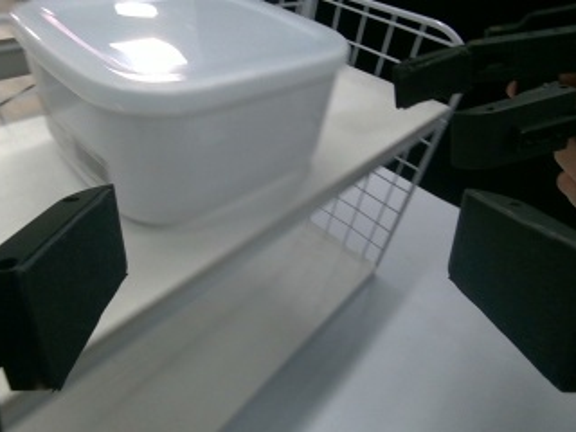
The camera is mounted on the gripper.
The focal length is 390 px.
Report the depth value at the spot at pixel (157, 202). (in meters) Around 0.154 m
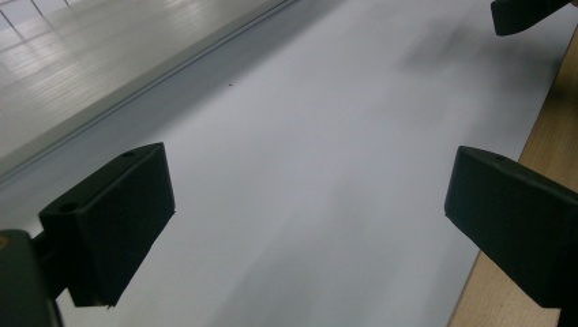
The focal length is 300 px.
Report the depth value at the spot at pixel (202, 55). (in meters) Around 0.251 m
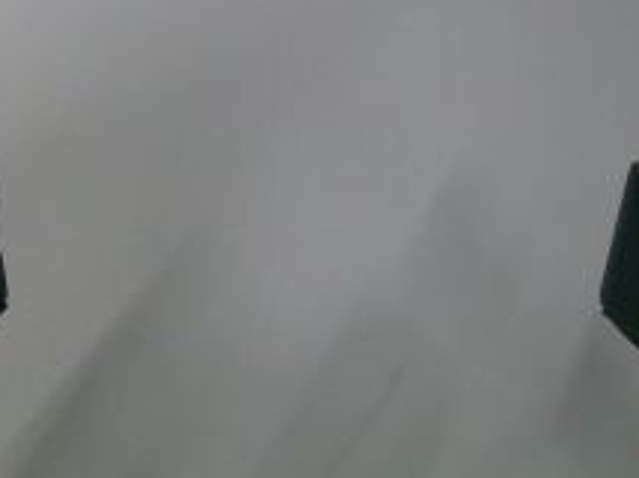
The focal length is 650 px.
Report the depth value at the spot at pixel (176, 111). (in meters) Around 0.146 m
